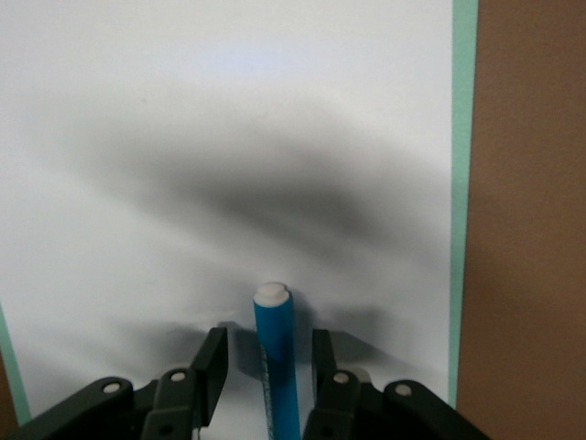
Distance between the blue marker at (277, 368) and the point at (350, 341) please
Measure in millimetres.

36 mm

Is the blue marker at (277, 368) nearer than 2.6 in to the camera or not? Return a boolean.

false

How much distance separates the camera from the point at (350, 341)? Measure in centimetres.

17 cm

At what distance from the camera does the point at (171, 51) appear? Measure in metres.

0.14 m

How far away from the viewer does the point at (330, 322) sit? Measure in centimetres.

16 cm

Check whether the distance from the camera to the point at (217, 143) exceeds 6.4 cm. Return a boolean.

true

